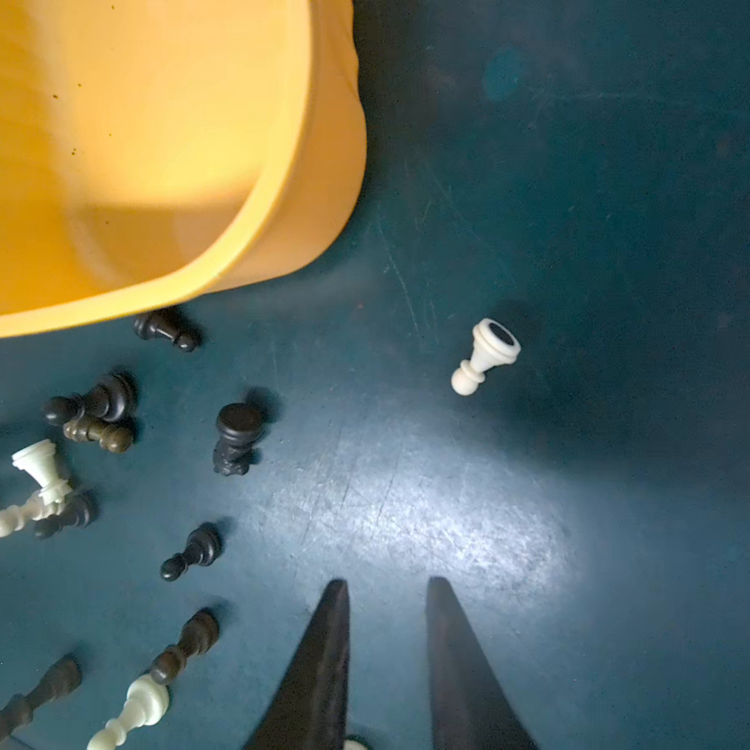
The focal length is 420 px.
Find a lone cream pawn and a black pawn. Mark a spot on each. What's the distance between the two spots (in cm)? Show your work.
Lone cream pawn: at (484, 354), depth ~ 13.6 cm
Black pawn: at (165, 328), depth ~ 17.6 cm
Gap in the image plane ~ 12.3 cm
Depth gap = 17.6 - 13.6 = 4.0 cm
Total distance = sqrt(gap in the image plane**2 + depth gap**2) = sqrt(12.3**2 + 4.0**2) = 12.9 cm
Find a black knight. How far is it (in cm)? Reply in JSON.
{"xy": [235, 439], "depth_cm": 16.5}
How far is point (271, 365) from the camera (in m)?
0.174
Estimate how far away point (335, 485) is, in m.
0.170
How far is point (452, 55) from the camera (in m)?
0.140
